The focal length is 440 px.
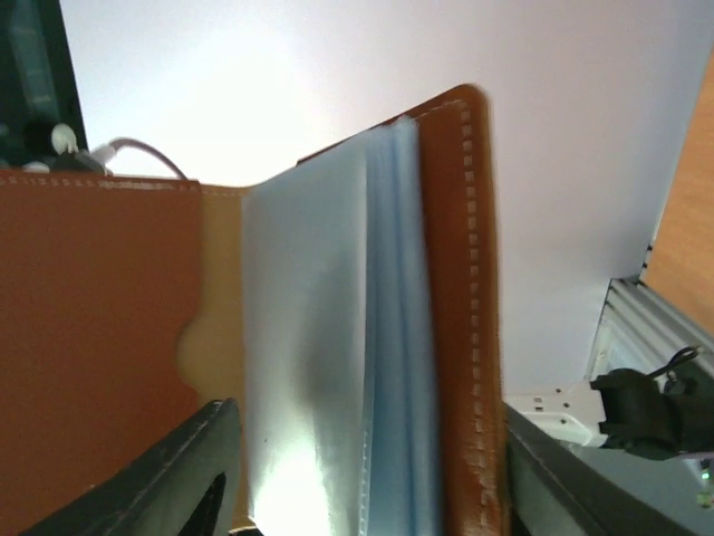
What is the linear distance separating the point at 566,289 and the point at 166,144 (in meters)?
0.731

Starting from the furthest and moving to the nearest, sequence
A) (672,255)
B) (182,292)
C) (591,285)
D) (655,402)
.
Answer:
(591,285) > (672,255) > (655,402) > (182,292)

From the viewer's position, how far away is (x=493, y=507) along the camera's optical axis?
0.076m

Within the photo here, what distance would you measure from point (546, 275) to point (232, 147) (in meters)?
0.581

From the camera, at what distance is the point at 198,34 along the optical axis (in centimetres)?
65.3

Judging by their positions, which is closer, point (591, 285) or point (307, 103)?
point (307, 103)

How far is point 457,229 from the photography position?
0.080 meters

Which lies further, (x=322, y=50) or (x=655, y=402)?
(x=322, y=50)

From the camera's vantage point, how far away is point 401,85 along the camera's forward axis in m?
0.668

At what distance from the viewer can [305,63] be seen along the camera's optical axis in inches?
26.11

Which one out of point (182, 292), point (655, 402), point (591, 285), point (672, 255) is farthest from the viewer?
point (591, 285)

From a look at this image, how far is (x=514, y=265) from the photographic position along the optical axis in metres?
0.769

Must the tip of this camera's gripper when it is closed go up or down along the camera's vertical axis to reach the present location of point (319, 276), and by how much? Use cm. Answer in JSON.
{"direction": "up", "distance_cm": 3.1}

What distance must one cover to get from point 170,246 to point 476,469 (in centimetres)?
10.6

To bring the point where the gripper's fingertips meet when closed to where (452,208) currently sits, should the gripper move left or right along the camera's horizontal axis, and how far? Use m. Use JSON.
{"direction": "right", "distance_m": 0.018}

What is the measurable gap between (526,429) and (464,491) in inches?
0.65

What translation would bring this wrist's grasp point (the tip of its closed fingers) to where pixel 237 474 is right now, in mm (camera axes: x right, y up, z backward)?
(-27, -14, -4)

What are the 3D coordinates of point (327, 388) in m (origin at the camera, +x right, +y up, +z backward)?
(-0.006, -0.028, -0.100)

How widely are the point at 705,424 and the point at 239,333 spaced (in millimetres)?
556

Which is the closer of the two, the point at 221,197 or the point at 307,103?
the point at 221,197

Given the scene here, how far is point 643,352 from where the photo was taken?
2.161 feet

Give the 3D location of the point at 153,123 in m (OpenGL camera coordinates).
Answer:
(-0.324, 0.228, -0.704)

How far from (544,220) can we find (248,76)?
534 mm

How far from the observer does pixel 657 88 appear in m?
0.646

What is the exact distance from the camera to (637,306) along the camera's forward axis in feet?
2.241

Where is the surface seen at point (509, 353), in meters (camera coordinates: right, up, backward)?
(0.297, -0.169, -0.836)

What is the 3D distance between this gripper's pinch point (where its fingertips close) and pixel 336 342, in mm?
17
